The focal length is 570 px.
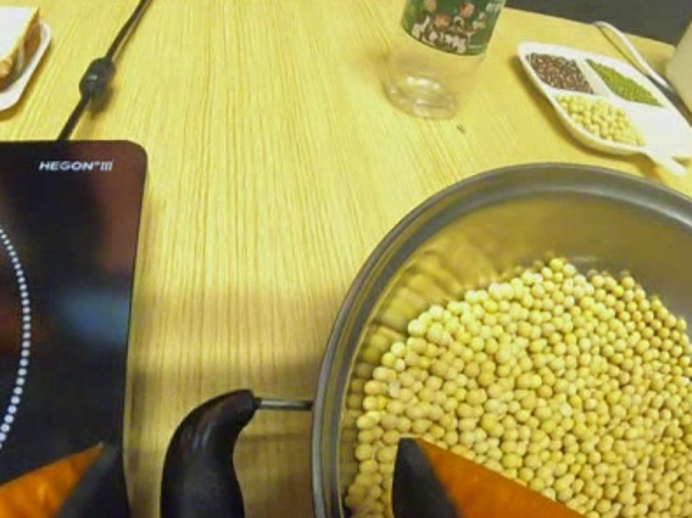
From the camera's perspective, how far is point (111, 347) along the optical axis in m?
0.16

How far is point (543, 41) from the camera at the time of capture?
0.50m

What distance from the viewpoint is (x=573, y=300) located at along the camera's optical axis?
265 mm

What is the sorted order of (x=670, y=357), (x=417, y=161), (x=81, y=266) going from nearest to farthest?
(x=81, y=266), (x=670, y=357), (x=417, y=161)

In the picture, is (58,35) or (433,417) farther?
(58,35)

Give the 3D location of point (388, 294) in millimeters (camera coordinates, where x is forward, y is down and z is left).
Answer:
(205, 15, -16)

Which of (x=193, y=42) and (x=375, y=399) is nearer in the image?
(x=375, y=399)

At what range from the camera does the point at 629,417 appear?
0.23m

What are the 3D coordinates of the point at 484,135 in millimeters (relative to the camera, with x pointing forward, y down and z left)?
(364, -93, -96)

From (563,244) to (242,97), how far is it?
0.22 meters

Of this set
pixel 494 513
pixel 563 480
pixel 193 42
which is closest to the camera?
pixel 494 513

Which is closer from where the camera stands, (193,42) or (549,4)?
(193,42)

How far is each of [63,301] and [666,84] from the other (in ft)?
1.94

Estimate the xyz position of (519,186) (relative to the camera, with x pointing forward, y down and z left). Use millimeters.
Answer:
(233, -34, -76)

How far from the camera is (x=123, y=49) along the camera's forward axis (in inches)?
14.26

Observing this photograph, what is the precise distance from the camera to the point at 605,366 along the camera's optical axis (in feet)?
0.81

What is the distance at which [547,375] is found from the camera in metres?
0.24

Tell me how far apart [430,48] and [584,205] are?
15.6 cm

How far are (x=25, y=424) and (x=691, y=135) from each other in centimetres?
50.3

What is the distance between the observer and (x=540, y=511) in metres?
0.11

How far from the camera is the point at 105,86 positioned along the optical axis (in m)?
0.31

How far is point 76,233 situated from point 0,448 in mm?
91

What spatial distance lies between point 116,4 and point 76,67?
0.413ft
